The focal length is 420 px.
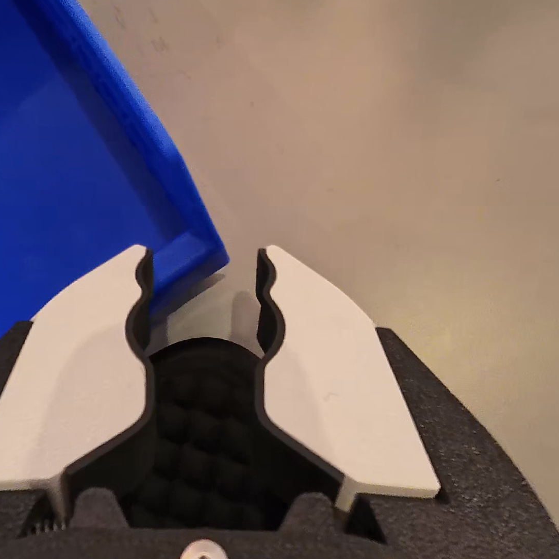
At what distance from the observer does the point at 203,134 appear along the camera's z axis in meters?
0.23

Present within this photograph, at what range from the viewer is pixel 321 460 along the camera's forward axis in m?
0.07

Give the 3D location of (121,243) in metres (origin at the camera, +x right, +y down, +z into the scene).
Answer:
(-0.091, -0.021, 0.221)

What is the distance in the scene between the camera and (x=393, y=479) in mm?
68

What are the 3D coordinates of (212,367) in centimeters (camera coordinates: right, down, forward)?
(-3.3, 4.0, 18.9)

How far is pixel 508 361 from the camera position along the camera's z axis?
0.20 meters

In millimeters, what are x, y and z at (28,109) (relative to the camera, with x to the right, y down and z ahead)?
(-164, -111, 242)

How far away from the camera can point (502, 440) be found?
0.636 feet

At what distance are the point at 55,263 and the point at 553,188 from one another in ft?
0.83

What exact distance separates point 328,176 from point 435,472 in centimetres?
17.4

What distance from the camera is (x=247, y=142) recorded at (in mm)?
229

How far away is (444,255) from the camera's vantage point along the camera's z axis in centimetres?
21.1

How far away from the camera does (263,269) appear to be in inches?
4.92

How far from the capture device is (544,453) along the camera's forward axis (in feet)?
0.63
